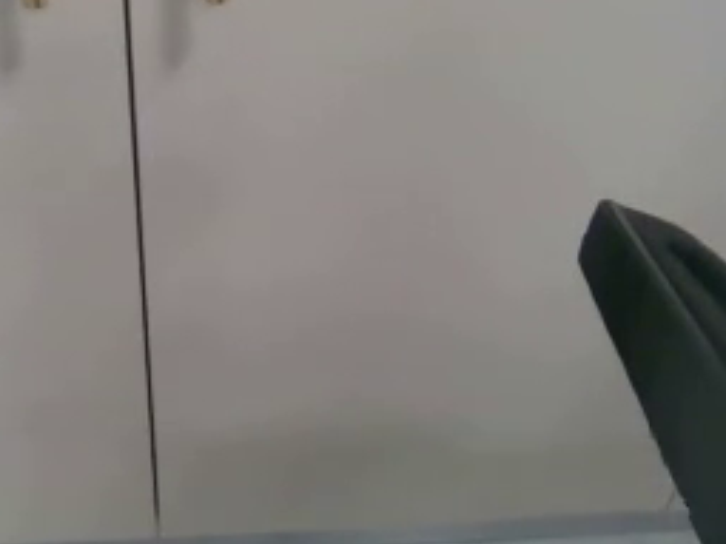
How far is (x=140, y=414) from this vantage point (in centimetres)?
54.3

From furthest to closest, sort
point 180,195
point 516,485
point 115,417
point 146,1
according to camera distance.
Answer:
point 516,485 > point 115,417 > point 180,195 > point 146,1

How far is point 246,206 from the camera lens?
18.03 inches

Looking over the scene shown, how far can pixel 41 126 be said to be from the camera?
0.40 metres

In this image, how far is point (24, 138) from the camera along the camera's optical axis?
0.41 metres

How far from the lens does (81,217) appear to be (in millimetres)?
440

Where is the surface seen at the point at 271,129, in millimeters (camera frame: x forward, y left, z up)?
(433, 44, 67)

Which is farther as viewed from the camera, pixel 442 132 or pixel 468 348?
pixel 468 348

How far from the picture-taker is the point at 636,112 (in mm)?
476

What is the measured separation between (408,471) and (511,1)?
328 mm

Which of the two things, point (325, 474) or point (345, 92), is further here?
point (325, 474)

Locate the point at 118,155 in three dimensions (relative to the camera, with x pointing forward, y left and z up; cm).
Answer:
(42.2, 11.5, 5.5)

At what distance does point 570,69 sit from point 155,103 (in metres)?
0.19

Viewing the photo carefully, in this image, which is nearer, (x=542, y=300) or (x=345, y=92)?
(x=345, y=92)

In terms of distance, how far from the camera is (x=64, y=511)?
589mm

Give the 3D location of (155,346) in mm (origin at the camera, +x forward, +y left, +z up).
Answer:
(507, 117, -41)

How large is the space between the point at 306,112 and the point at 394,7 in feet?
0.20

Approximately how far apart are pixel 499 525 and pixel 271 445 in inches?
11.22

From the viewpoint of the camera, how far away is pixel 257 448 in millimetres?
585

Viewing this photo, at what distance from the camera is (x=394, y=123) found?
1.467ft

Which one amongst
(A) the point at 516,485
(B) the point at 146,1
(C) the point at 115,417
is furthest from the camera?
(A) the point at 516,485

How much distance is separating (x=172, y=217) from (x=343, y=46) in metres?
0.12

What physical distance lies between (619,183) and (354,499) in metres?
0.28
